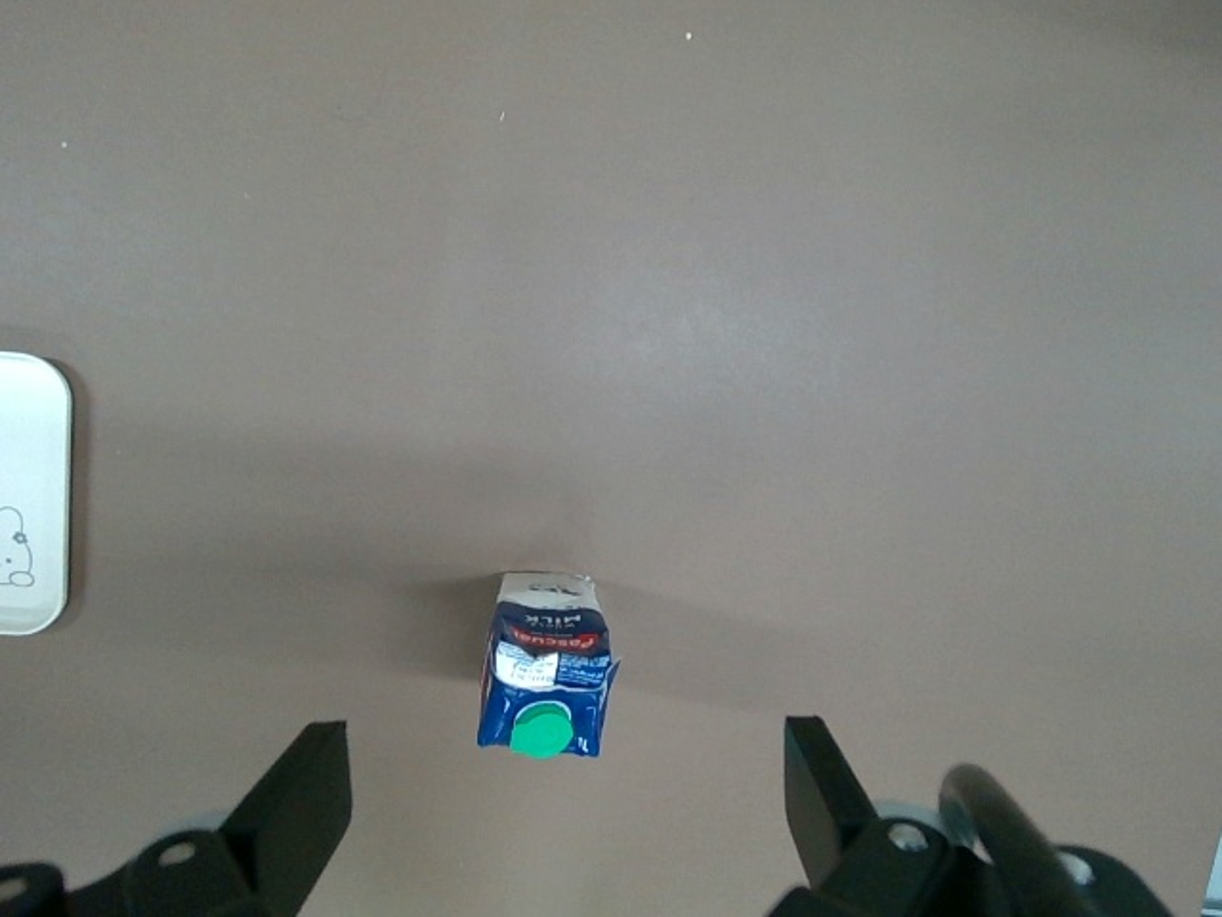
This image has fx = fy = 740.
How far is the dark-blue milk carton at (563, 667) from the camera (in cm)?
42.2
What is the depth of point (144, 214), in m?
0.560
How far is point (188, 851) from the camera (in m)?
0.103
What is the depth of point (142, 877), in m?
0.098
